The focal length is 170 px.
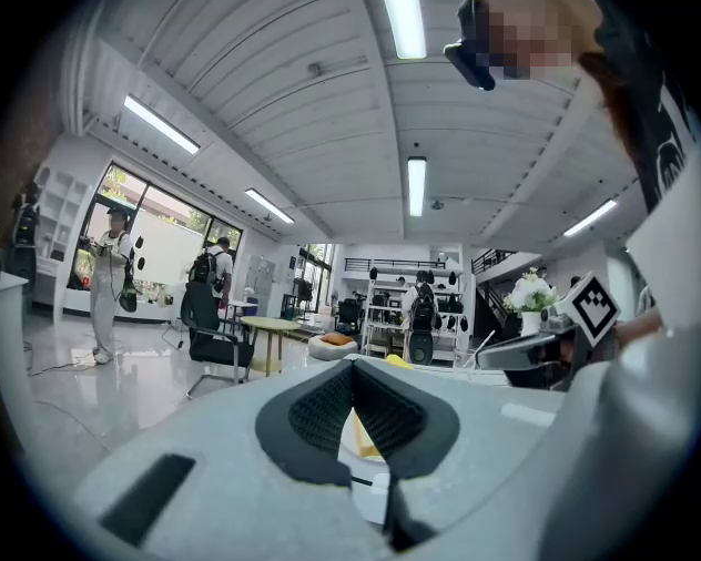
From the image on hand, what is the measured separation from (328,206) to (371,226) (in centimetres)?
116.8

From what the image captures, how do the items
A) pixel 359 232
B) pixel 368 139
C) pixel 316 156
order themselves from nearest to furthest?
pixel 368 139 < pixel 316 156 < pixel 359 232

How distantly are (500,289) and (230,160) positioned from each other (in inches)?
369.27

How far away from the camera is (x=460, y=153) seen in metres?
1.533

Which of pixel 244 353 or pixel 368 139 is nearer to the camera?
pixel 244 353

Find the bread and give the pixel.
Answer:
[366,437]

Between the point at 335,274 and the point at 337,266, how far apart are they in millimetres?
259

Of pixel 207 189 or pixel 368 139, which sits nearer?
pixel 368 139

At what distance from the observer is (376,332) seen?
3.286m

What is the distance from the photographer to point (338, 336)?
123.27 inches

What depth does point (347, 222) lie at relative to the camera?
12.659ft

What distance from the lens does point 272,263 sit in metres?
4.481

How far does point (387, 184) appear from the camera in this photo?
2409 millimetres

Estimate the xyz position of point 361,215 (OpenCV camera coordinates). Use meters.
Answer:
(0.230, -1.421, 3.498)

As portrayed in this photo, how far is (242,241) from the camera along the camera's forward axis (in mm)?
3879

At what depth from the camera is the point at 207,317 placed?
1206mm

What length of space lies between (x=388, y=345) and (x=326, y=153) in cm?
306.2

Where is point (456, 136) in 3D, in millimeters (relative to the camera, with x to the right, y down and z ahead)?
(1203, -1627, 1336)
